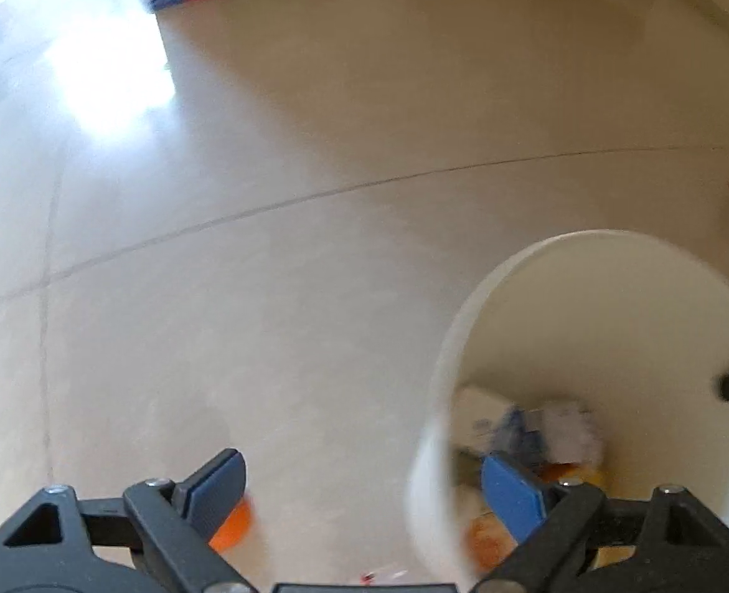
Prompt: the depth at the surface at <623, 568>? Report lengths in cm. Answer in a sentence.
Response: Measured from the camera, the surface at <623, 568> is 5.6 centimetres away.

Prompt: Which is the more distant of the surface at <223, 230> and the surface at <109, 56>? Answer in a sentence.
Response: Of the surface at <223, 230> and the surface at <109, 56>, the one farther from the camera is the surface at <109, 56>.

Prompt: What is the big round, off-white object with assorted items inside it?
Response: A bucket or bin

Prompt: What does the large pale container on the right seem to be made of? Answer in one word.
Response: Plastic

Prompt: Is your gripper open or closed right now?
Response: Your gripper is open, with its two fingers spread apart.

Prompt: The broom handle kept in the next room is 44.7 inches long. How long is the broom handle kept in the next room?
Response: 44.7 inches

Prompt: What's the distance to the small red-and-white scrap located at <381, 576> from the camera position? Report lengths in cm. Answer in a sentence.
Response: The camera sees the small red-and-white scrap located at <381, 576> at a depth of 36.0 centimetres.

